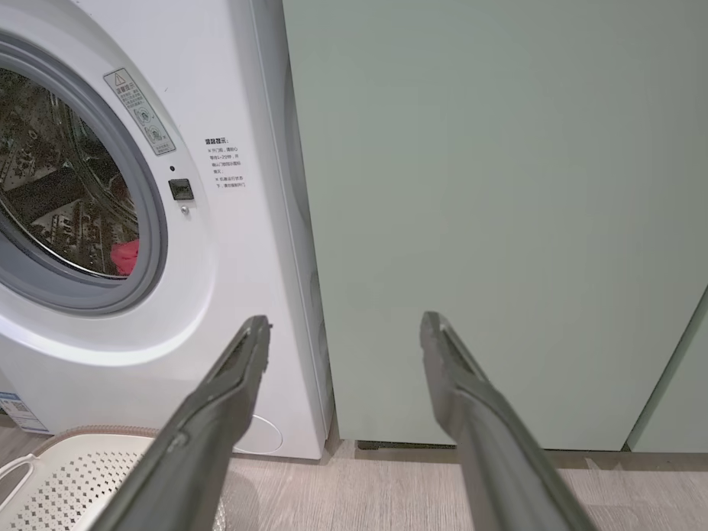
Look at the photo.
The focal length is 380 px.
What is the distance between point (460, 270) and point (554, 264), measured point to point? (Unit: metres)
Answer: 0.094m
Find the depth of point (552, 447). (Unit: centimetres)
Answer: 54.2cm
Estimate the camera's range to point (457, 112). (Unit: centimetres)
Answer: 31.7cm
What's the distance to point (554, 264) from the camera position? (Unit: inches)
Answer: 15.2in
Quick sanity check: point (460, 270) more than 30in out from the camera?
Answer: no
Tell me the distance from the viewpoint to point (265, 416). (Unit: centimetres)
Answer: 55.2cm
